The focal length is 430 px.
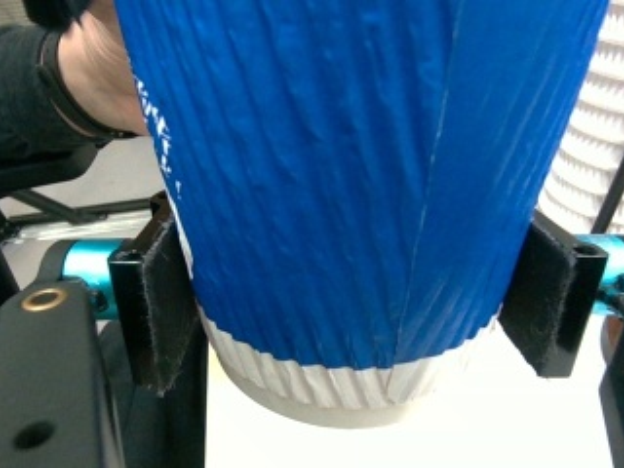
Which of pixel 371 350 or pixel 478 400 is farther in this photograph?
pixel 478 400

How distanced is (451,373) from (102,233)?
5.137ft

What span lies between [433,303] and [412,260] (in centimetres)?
1.1

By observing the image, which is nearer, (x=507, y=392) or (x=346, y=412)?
(x=346, y=412)

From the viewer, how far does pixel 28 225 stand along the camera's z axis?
1515 mm

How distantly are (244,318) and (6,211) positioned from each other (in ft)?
5.883

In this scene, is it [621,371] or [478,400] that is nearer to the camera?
[621,371]

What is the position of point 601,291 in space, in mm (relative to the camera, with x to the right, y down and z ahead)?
(50, 10, 74)

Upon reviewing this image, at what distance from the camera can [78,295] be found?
67 millimetres

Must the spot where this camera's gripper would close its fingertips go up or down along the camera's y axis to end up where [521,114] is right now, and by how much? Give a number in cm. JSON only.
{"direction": "up", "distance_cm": 2.2}

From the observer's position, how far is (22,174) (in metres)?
0.315

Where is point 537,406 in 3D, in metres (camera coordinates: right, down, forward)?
(0.103, 0.079, 0.195)

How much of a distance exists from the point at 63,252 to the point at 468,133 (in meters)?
0.075

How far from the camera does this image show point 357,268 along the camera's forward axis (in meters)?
0.064

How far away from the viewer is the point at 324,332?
0.070 metres

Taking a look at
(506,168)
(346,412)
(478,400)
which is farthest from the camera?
(478,400)

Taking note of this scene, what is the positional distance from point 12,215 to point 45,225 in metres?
0.119

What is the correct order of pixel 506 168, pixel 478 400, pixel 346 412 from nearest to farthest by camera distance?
pixel 506 168, pixel 346 412, pixel 478 400

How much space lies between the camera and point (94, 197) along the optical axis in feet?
5.299

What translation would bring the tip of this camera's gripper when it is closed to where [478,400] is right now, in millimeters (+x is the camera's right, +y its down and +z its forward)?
(72, 72, 88)

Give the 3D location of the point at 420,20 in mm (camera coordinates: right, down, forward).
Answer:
(12, -24, 47)

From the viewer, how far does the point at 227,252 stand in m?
0.069

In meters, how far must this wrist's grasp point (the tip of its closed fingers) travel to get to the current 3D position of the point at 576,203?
0.185

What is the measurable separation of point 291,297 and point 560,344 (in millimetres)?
50

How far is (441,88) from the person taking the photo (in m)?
0.049

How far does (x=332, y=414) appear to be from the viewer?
0.080 meters

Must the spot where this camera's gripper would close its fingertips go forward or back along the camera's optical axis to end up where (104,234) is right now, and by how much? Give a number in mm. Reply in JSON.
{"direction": "forward", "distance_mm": 1328}
